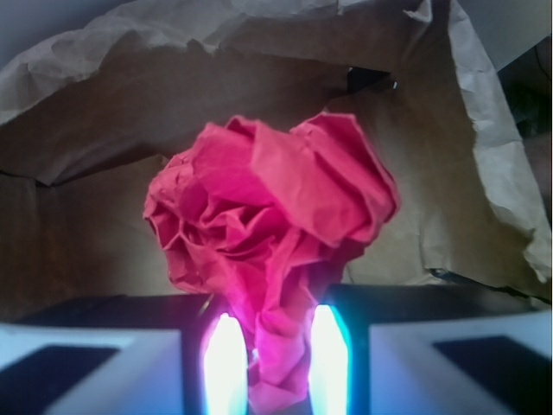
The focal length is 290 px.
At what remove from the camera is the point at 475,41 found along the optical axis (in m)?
0.12

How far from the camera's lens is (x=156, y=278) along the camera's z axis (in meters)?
0.22

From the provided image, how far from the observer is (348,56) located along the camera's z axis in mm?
179

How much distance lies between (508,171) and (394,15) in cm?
9.4

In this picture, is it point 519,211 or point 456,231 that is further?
point 456,231

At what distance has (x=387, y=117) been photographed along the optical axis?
0.23 metres

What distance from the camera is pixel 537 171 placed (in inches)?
9.55

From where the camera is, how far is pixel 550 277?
0.352 ft

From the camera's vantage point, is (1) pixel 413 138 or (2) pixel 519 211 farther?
(1) pixel 413 138

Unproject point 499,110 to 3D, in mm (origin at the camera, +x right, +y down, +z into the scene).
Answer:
(108, -46, 120)

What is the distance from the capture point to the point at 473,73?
11.8cm

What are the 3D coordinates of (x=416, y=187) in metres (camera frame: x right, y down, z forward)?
(0.124, -0.020, 0.227)

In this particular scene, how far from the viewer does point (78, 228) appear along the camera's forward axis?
0.23 m

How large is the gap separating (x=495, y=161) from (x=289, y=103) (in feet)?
0.53

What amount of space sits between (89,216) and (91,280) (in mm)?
53

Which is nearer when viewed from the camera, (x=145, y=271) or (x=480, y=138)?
(x=480, y=138)

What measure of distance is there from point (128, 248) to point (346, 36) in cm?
21.5

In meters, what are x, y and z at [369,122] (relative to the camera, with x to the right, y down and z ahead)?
(0.091, -0.076, 0.241)

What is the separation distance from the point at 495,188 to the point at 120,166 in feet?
0.85

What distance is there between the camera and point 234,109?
236mm

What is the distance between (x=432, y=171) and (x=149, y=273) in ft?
0.76
